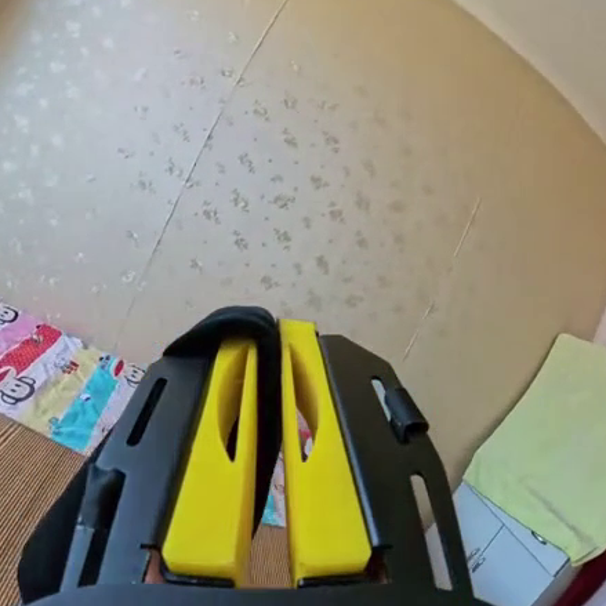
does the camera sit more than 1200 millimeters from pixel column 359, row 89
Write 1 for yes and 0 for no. 1
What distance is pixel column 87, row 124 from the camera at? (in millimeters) 1441
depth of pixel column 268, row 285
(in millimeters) 1754
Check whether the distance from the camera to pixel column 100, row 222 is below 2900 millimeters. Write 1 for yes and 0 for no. 1
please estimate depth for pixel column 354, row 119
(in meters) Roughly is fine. 1.70
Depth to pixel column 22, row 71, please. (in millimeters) 1308
